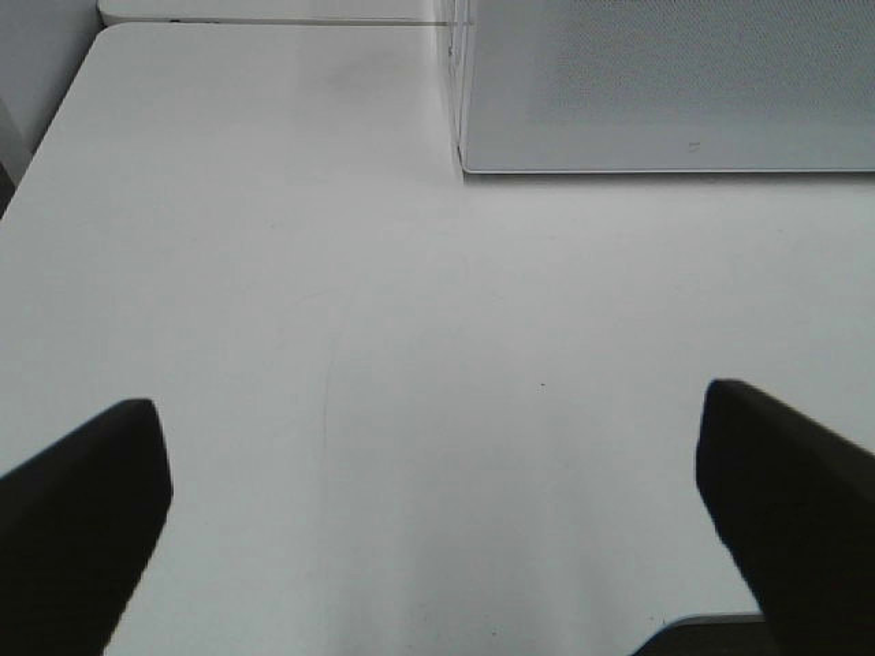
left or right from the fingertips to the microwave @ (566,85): right
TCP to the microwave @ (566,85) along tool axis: 40 cm
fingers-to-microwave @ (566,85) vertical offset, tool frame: up by 4 cm
